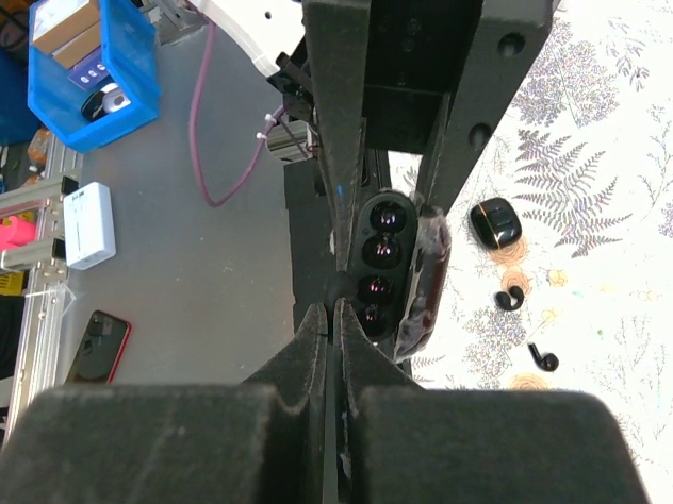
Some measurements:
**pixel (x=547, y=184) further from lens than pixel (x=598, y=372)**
yes

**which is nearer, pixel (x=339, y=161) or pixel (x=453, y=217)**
pixel (x=339, y=161)

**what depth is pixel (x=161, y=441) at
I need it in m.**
0.031m

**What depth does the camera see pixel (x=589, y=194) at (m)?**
0.425m

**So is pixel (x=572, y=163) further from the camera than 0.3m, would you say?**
yes

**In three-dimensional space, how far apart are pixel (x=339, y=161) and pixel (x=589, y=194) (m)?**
0.366m

